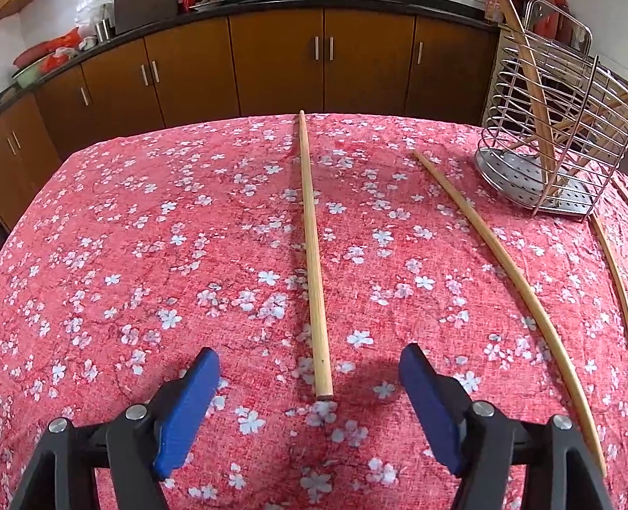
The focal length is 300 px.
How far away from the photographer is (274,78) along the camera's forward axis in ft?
3.493

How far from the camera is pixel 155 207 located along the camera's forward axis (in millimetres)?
183

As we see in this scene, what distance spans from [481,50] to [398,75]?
1.376 feet

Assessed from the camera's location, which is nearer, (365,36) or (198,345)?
(198,345)

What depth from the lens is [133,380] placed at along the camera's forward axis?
106 millimetres

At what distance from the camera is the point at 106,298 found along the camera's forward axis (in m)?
0.134

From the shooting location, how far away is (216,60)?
97.0 cm

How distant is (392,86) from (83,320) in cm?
131.8

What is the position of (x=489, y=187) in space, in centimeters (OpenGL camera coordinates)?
(13.4, 5.4, -19.8)

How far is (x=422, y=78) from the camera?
106.3 centimetres

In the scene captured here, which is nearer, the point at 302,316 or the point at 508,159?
the point at 302,316

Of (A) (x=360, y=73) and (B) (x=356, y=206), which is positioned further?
(A) (x=360, y=73)

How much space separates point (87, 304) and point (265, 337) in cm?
10.7

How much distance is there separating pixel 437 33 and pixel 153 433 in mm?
1382

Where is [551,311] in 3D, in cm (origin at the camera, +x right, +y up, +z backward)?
(13.3, -2.9, -12.6)

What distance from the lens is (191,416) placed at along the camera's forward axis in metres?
0.077

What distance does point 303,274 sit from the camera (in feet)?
0.474
